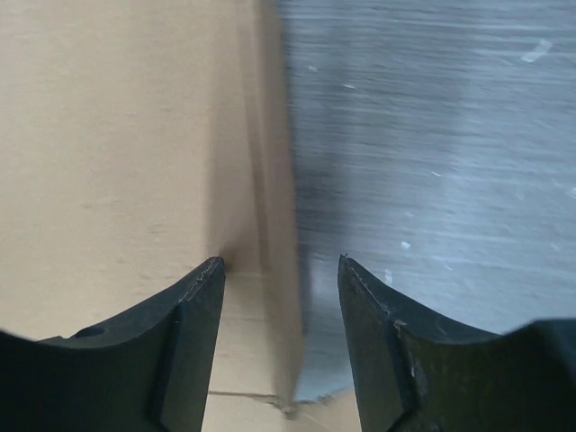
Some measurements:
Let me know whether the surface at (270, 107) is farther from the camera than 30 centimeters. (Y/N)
N
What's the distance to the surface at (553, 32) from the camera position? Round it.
16 centimeters
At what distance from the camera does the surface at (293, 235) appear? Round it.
20 centimeters
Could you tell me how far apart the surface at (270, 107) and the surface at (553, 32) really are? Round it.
14 centimeters
